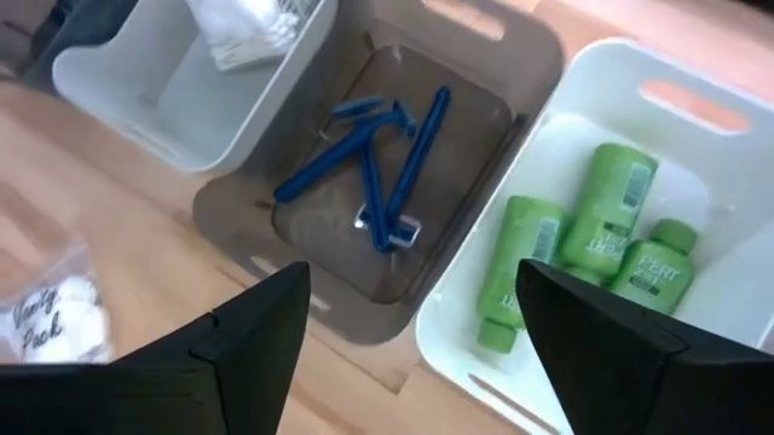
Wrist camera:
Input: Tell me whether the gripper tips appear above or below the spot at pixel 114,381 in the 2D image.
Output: above
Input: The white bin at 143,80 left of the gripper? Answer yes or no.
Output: yes
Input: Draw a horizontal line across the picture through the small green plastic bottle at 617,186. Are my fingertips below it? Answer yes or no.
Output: yes
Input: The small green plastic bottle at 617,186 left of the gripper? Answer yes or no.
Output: no
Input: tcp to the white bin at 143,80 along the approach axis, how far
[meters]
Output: 0.223 meters
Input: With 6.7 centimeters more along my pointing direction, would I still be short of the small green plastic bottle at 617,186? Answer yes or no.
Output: yes
